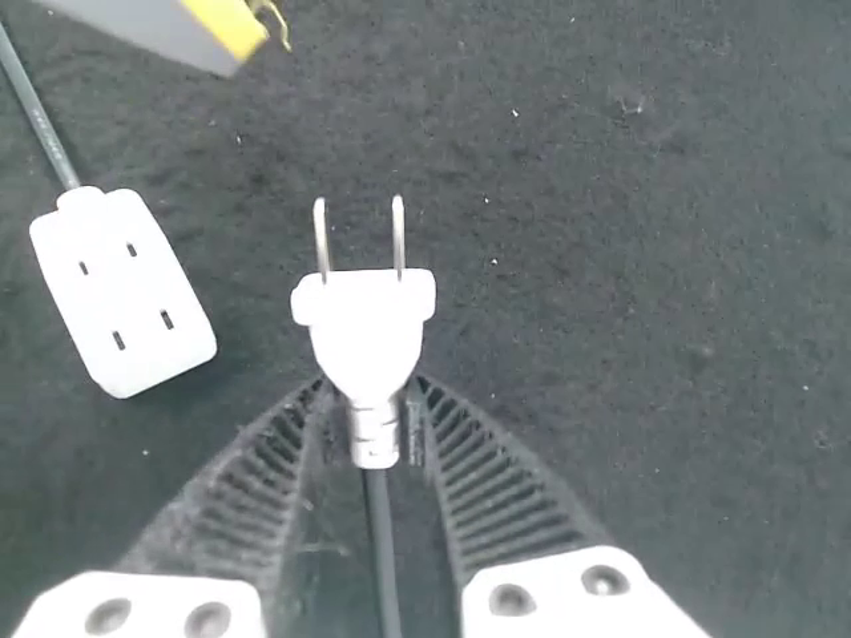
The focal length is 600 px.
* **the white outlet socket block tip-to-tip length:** 5.6 cm
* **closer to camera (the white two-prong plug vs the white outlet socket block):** the white two-prong plug
